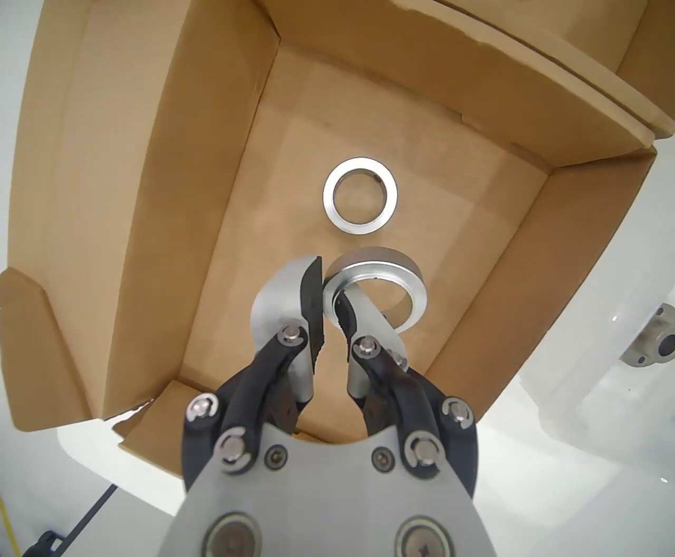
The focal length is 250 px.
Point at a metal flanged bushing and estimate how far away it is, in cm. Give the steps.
Pixel: (362, 165)
Edges: (360, 157), (360, 234)
Apparent span = 234 - 157 = 77 px
Real span: about 4.9 cm
Distance from the camera = focal length * real span / apparent span = 250 * 4.9 / 77 = 15.9 cm
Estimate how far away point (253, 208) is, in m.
0.191
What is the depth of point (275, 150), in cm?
17.8
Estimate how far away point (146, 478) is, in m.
0.291
